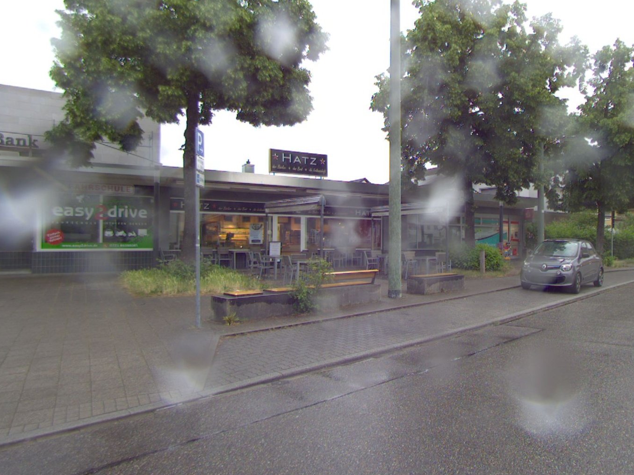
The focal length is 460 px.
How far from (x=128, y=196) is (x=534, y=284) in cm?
1807

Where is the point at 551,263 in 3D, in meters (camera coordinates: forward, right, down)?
(12.86, 6.88, 0.73)

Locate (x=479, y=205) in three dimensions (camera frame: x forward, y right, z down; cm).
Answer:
(2717, 990, -186)

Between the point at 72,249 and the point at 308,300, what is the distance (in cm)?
1240

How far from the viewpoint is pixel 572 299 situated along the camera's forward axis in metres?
11.0

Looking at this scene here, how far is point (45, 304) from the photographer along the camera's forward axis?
9906 mm

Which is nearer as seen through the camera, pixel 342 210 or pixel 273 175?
pixel 273 175

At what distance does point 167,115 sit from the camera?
11709 millimetres

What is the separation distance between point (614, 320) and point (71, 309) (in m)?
10.3

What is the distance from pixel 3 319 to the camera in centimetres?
851

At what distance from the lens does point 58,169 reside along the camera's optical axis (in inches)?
673

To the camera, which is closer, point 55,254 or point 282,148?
point 55,254

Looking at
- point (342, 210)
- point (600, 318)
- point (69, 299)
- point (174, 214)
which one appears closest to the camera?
point (600, 318)

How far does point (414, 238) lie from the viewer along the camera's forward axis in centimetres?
2509

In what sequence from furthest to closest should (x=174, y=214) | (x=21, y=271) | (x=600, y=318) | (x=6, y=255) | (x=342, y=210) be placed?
(x=342, y=210), (x=174, y=214), (x=6, y=255), (x=21, y=271), (x=600, y=318)

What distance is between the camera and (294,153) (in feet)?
67.8

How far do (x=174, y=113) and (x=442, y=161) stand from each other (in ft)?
36.7

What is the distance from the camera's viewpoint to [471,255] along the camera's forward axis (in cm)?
1862

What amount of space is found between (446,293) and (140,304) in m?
7.16

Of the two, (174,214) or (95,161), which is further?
(174,214)

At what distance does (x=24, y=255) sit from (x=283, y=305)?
46.9ft

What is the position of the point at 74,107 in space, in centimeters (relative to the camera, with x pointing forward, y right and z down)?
(1170, -578, -302)

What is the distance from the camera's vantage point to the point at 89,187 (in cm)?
1830
